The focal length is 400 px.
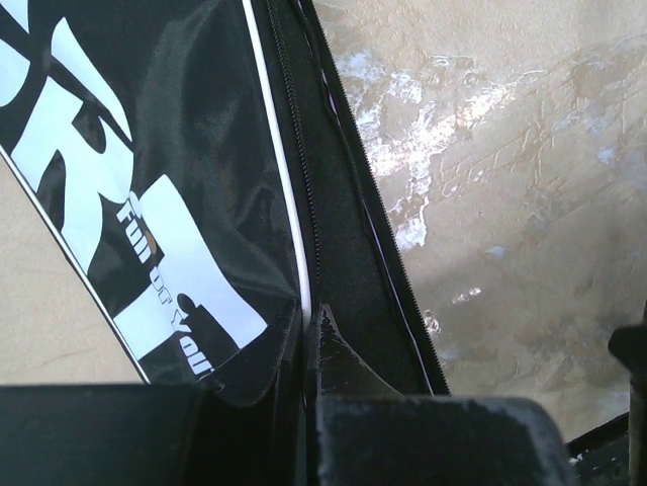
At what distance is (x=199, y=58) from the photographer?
163 millimetres

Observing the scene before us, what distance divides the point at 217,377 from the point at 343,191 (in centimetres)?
15.5

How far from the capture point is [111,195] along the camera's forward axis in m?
0.206

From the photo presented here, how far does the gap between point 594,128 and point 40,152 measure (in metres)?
0.307

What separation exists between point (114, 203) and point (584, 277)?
0.254m

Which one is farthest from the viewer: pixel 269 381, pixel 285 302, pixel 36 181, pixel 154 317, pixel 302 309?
pixel 36 181

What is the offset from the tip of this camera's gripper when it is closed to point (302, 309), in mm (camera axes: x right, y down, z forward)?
(-1, -4, -18)

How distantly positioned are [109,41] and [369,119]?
5.27 inches

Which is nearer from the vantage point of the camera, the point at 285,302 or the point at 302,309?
the point at 302,309

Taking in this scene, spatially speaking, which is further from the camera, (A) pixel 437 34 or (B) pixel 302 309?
(A) pixel 437 34

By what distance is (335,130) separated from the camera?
0.221 m

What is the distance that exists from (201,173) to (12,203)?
6.42 inches

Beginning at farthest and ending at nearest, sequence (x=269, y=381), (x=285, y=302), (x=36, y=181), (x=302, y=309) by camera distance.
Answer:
1. (x=36, y=181)
2. (x=285, y=302)
3. (x=302, y=309)
4. (x=269, y=381)

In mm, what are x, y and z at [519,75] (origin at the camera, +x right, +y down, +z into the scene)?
(103, -93, 213)

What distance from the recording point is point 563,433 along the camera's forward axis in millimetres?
210

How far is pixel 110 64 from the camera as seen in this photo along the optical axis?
0.607ft

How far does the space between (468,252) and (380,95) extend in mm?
101

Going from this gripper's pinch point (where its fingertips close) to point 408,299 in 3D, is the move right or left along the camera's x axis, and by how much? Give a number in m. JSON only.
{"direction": "right", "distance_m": 0.052}

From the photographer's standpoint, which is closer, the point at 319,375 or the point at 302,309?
the point at 319,375

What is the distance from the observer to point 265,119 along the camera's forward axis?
147 millimetres

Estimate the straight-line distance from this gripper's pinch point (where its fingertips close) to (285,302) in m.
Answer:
0.019

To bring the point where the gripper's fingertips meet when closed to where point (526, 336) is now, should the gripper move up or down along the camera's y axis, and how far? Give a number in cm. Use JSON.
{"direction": "down", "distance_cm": 2.5}

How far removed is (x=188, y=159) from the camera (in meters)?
0.177

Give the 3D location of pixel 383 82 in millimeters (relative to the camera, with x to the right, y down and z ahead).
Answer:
(30, -92, 222)

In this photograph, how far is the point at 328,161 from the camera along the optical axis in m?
0.221

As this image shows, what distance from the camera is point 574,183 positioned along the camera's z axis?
210 millimetres

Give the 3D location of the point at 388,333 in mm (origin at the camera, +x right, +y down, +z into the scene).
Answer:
(32, 48, 216)
